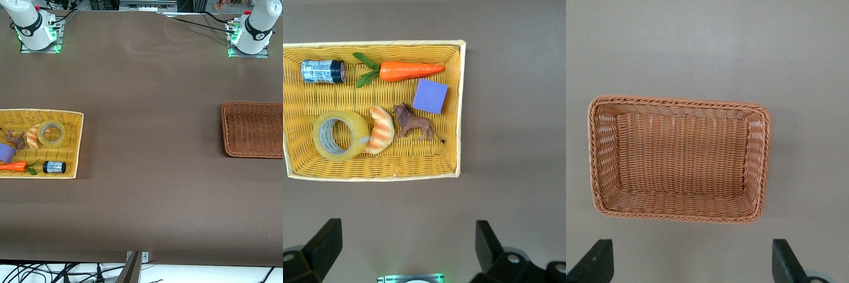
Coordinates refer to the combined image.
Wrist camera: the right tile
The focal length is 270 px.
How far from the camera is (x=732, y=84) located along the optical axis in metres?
0.550

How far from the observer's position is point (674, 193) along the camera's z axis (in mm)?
601

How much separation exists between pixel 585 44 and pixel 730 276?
60.6 centimetres

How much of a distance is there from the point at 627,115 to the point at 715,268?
0.410 metres

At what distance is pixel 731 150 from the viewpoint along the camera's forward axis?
1.895ft

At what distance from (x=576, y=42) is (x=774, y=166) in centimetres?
47.9

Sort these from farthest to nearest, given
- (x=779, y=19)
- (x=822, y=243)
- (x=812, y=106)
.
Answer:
(x=822, y=243), (x=812, y=106), (x=779, y=19)

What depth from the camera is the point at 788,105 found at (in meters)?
0.558

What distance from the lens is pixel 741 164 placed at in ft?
1.918

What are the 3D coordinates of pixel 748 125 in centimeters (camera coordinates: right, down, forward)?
(8.6, -3.4, 56.5)

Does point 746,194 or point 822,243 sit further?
point 822,243

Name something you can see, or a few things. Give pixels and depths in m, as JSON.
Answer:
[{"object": "brown wicker basket", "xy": [597, 155], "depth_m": 0.530}]

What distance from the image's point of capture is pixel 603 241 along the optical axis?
0.470 feet

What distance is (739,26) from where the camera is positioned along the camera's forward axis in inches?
20.72

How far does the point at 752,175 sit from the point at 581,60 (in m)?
0.420

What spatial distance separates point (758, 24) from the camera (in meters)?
0.525

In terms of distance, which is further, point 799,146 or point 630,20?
point 799,146

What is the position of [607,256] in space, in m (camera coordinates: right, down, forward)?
(-0.054, 0.062, 0.145)
